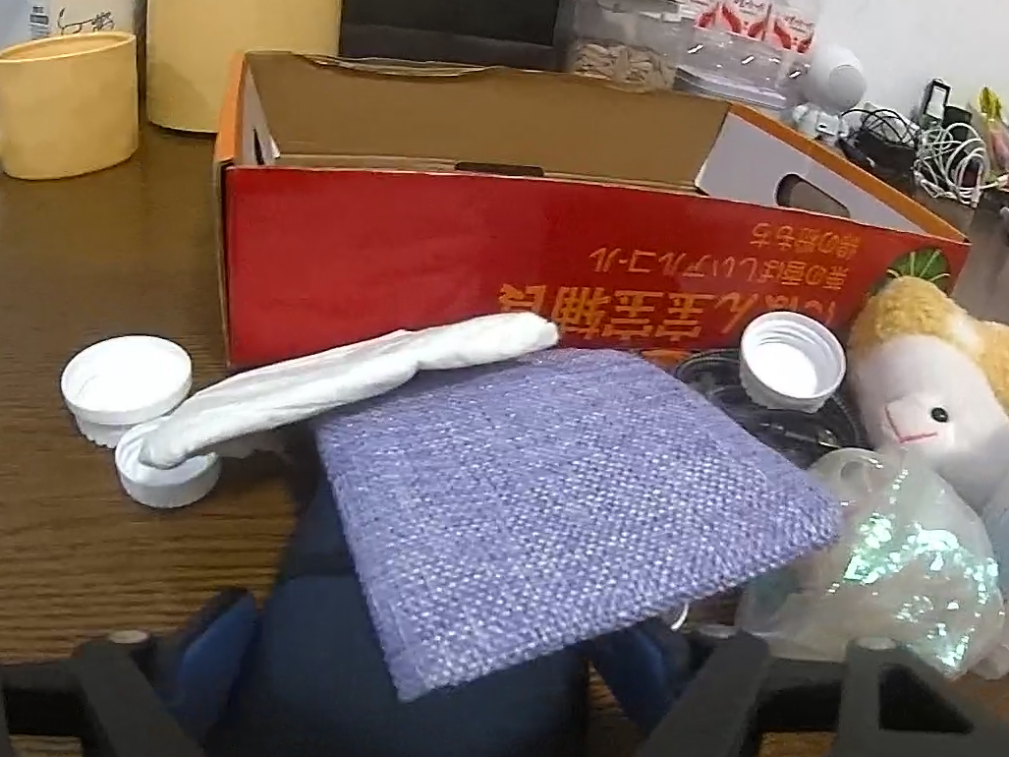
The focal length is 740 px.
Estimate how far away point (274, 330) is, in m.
0.23
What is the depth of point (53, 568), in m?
0.17
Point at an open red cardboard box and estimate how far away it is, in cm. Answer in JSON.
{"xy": [529, 256], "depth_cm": 23.1}
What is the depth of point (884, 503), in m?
0.14
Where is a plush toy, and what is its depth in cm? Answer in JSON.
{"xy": [941, 380], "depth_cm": 20.8}
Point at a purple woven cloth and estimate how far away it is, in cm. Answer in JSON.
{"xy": [556, 510], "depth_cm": 14.7}
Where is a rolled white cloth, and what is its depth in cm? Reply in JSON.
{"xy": [370, 373], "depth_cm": 17.8}
